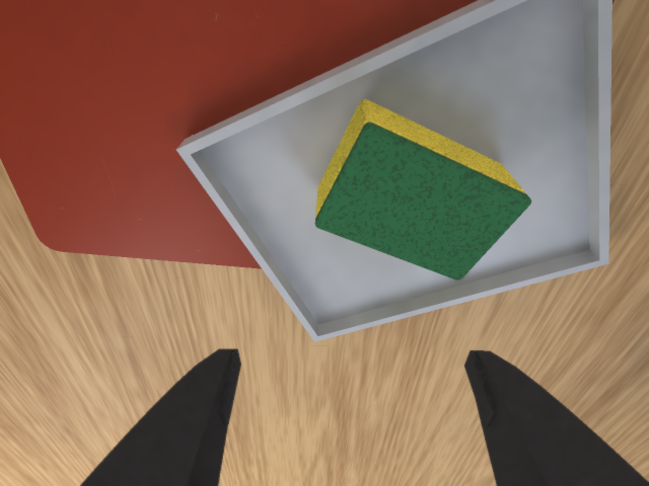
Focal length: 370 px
Query: What is the Euclidean distance between the sponge at 416,193 and point 392,282 in centimetres?
Result: Approximately 10.1 cm
Query: For this image, determine the depth of the tray at 463,93. In centimetres, please.
Result: Approximately 18.0 cm
Query: Is point 500,31 nearer the camera than point 560,399 is?
Result: Yes
